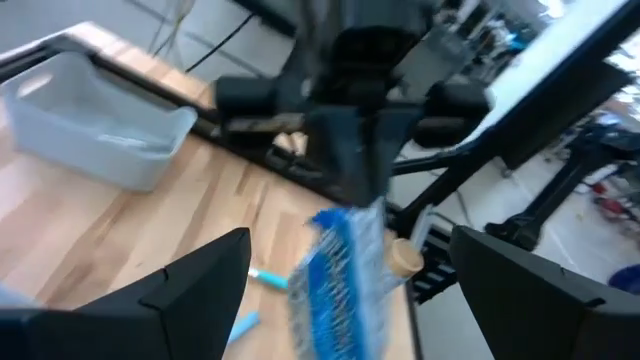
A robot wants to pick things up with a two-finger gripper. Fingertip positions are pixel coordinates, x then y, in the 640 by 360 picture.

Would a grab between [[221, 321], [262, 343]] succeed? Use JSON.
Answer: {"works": true}

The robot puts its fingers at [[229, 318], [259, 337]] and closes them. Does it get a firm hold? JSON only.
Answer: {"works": true}

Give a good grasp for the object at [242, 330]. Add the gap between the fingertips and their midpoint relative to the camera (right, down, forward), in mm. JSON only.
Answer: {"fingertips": [[237, 313], [253, 336]], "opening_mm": 36, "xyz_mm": [-99, 182, 414]}

